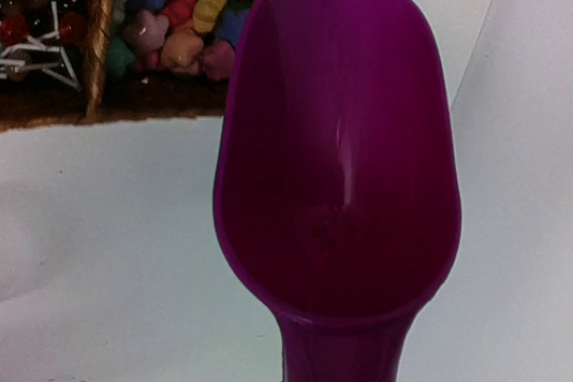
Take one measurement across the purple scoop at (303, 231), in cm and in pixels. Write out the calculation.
Real size ≈ 5.2 cm
Endpoints: (217, 231), (459, 231)
Size in the image = 459 − 217 = 242 px
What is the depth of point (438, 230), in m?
0.083
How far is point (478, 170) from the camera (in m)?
0.423
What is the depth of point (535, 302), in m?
0.391
